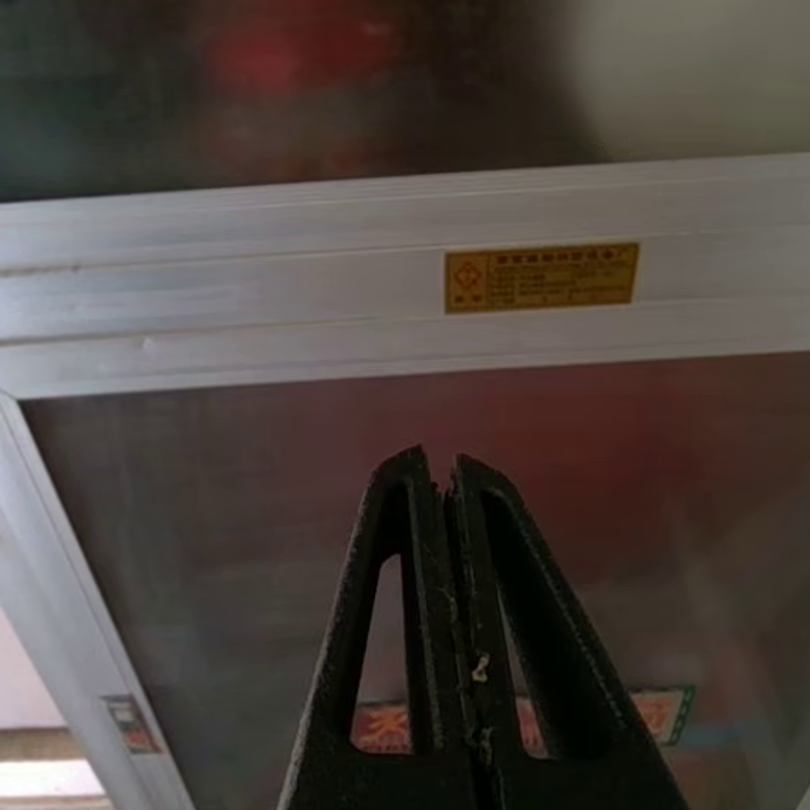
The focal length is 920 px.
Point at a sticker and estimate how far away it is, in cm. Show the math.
Pixel: (557, 274)
Endpoints: (445, 283), (635, 272)
Size in the image = √((635 - 445)² + (283 - 272)²) = 190 px
Real size ≈ 9.0 cm
Distance from the camera = focal length · real size / size in the image = 920 · 9.0 / 190 = 43.6 cm
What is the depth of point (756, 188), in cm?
40.9
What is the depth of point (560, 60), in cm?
37.5
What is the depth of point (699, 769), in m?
0.776
